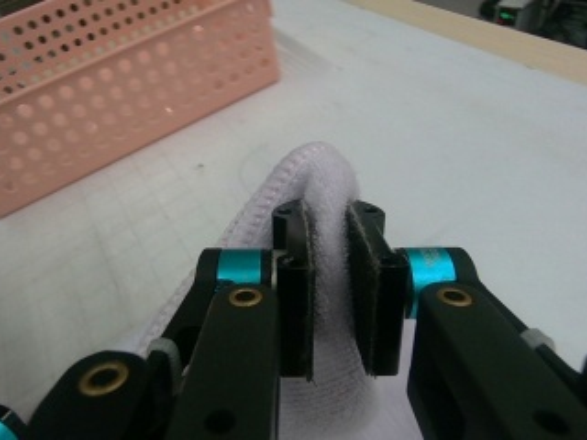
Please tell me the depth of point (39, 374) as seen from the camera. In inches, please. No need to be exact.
8 inches.

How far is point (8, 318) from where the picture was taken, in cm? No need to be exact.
24 centimeters.

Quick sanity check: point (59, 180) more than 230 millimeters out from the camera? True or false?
True.

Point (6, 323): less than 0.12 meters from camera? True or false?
False.

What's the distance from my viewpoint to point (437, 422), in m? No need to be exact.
0.07 meters.

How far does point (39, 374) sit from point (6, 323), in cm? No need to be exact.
5 centimeters.

